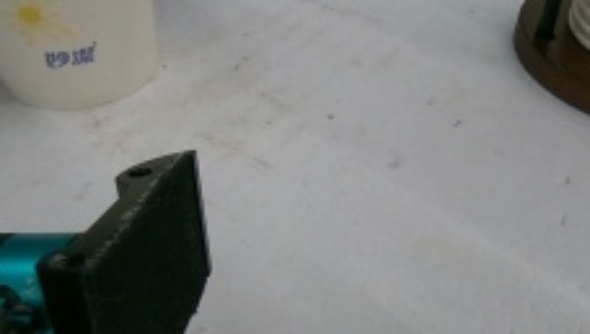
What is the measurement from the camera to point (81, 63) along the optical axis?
0.193m

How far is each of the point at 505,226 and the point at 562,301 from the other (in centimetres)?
2.8

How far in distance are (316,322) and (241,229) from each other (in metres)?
0.037

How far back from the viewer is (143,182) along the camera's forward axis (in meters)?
0.088

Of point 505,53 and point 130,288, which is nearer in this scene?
point 130,288

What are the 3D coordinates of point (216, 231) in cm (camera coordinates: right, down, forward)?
(-2.1, 1.8, 16.0)

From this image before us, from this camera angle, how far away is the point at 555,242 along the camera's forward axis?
15.4 centimetres

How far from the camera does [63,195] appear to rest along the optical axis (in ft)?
0.567

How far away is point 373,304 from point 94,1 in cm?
12.3

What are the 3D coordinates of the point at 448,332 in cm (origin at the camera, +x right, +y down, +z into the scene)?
(3.8, 4.1, 13.3)

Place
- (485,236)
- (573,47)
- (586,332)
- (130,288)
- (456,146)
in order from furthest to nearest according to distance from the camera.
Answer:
(573,47)
(456,146)
(485,236)
(586,332)
(130,288)

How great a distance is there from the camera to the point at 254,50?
0.764 feet

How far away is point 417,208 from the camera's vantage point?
165 mm

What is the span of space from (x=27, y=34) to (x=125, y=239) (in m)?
0.131

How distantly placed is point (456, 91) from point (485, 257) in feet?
0.265

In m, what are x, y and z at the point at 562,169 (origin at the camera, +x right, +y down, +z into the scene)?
(0.089, 0.001, 0.177)

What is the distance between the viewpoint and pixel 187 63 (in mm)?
225

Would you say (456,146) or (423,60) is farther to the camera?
(423,60)

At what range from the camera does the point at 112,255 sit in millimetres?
72

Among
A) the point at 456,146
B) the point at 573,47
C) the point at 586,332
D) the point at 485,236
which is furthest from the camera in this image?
the point at 573,47

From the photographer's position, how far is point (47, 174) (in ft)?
0.588

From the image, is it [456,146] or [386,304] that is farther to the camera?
[456,146]

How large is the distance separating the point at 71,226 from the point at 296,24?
131 millimetres
